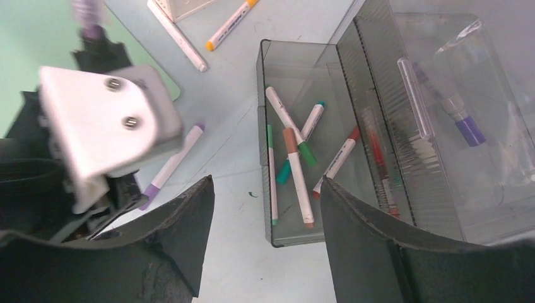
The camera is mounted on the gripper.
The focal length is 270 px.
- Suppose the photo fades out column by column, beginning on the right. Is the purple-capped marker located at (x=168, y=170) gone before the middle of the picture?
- No.
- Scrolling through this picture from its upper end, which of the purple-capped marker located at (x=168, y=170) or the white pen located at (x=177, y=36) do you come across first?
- The white pen.
